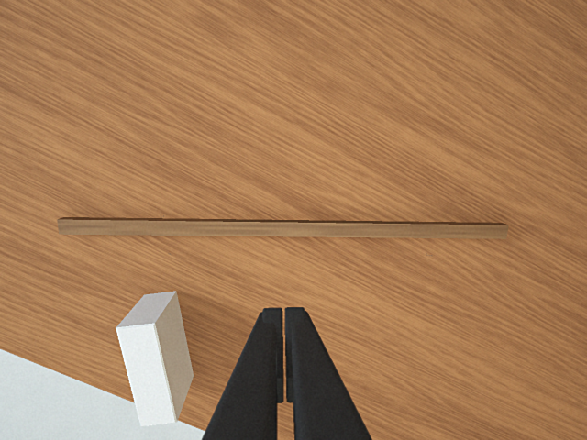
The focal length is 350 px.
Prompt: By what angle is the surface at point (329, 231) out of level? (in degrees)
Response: ~0 deg

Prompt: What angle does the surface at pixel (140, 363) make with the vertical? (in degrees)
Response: ~90 deg

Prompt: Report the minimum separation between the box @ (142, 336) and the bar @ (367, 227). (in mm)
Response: ~38 millimetres

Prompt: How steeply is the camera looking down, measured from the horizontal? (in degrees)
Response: ~77 deg

